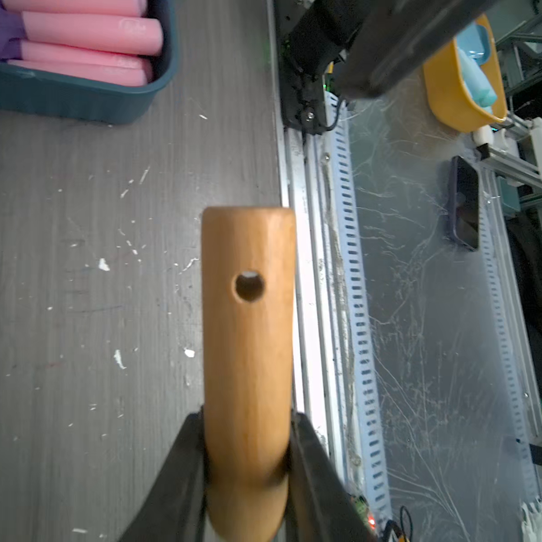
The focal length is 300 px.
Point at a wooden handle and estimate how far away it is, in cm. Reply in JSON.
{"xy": [249, 235], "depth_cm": 5.8}
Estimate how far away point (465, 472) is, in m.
0.435
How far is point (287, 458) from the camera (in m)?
0.078
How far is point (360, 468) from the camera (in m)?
0.348
